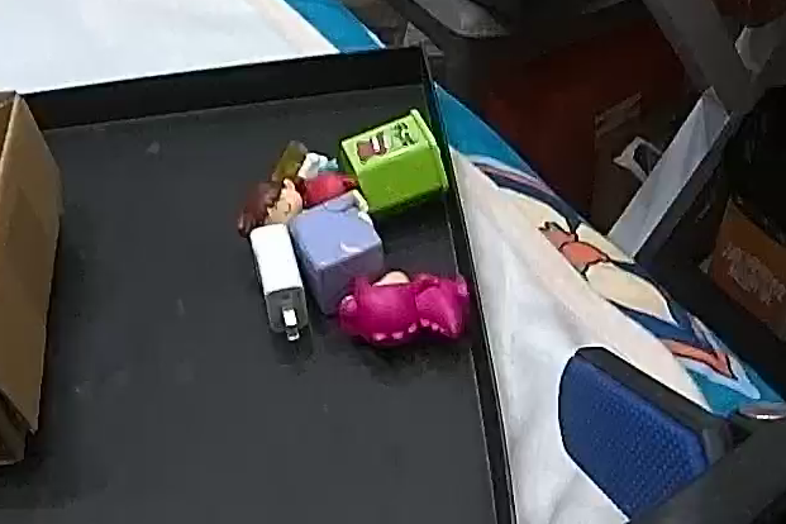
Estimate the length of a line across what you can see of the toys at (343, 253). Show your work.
True span ≈ 4.5 cm
Opposite edges: (300, 269), (381, 241)
Span in the image = √((381 − 300)² + (269 − 241)²) = 86 px
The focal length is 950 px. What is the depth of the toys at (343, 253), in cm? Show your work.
Distance from the camera = focal length × true span ÷ span in the image = 950 × 4.5 ÷ 86 = 49.7 cm
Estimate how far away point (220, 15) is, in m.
0.76
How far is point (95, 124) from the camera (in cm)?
66.6
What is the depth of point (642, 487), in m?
0.10
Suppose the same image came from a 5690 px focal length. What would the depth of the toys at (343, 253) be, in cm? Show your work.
Distance from the camera = focal length × true span ÷ span in the image = 5690 × 4.5 ÷ 86 = 297.7 cm
